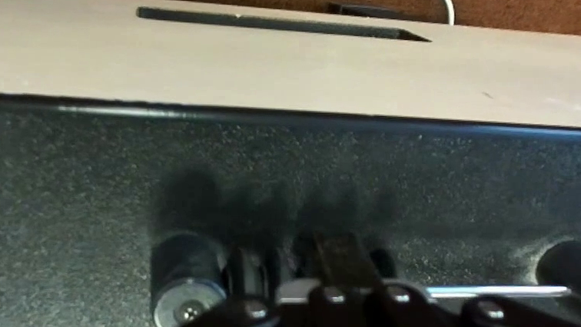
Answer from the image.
Q1. So how far away from us is the point at x=333, y=220 in this picture, in inches? Roughly is fine.
A1. 9 inches

Q2. Where along the depth axis is the point at x=135, y=11, counting from the camera, in inches? Roughly is fine.
A2. 14 inches

Q3. Would you say the point at x=529, y=158 is behind the point at x=170, y=216, depth-wise, from the camera's view? Return a boolean.
A3. True

